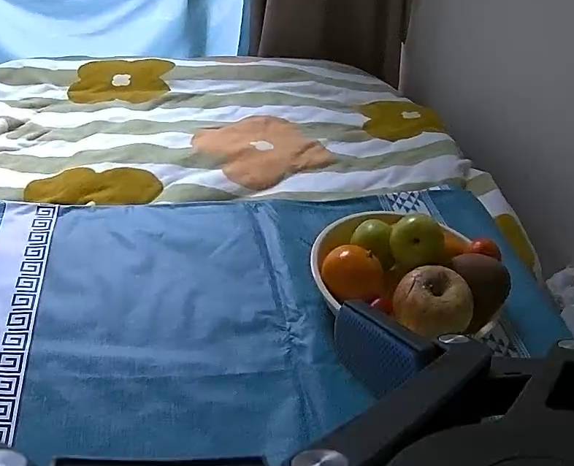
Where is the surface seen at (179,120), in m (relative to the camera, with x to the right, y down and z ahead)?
(-0.242, -0.254, 1.204)

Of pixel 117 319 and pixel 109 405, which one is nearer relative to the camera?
pixel 109 405

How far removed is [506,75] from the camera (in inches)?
49.83

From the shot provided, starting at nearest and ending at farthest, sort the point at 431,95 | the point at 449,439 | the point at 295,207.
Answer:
the point at 449,439 → the point at 295,207 → the point at 431,95

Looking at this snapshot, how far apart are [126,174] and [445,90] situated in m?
1.002

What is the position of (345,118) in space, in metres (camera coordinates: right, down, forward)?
(0.150, -0.276, 1.325)

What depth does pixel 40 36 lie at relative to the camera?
5.233ft

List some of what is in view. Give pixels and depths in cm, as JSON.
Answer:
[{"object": "bowl", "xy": [323, 253], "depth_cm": 54.8}, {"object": "flowered duvet", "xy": [95, 131], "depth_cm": 113.3}, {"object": "russet apple", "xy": [433, 299], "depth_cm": 45.6}, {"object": "kiwi", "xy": [480, 279], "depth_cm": 49.0}, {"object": "blue cloth", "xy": [169, 304], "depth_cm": 49.7}]

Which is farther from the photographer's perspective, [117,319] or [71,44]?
[71,44]

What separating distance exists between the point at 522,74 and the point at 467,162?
29.7 cm

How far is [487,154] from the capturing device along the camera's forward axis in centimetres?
139.2

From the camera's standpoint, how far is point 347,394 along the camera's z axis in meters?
0.439

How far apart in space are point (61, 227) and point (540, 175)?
1074 mm

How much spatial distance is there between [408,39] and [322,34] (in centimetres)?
29.0

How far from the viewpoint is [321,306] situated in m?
0.518

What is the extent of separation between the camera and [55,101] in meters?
1.245

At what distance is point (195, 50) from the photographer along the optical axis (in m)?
1.802

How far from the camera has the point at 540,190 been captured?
1204 millimetres
